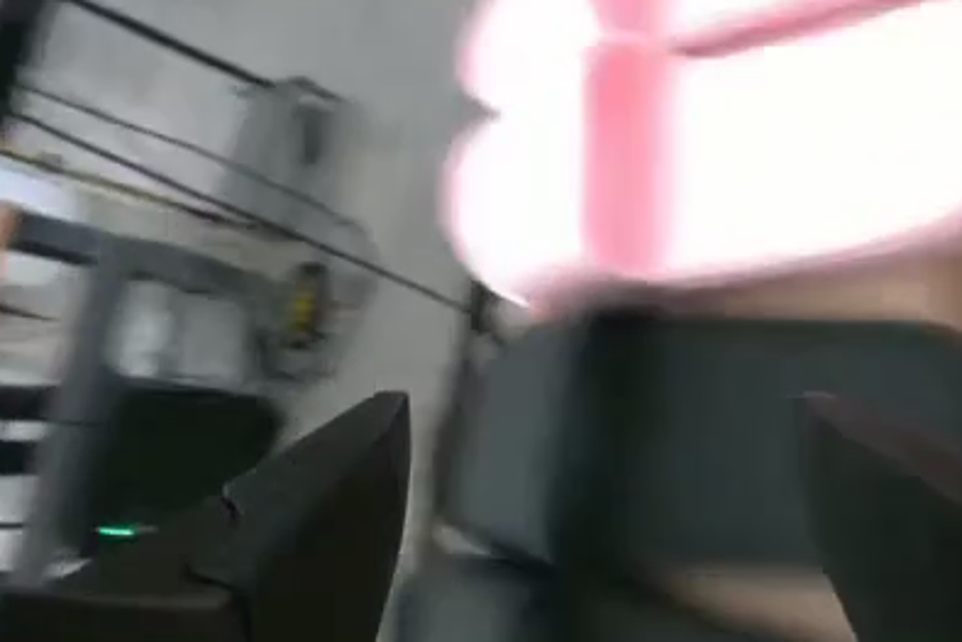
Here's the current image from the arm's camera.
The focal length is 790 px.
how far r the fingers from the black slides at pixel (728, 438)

~14.3 cm.

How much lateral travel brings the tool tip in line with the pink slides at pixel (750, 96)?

Right by 6.1 cm.

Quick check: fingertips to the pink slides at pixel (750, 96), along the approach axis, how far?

~17.5 cm.

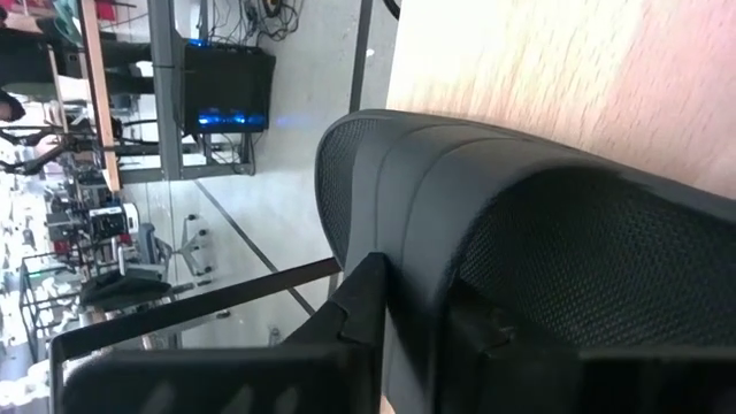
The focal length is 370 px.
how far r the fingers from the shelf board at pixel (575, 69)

~7.5 cm.

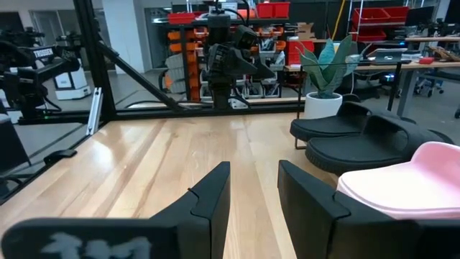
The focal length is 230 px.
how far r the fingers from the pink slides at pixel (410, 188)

~23.3 cm.

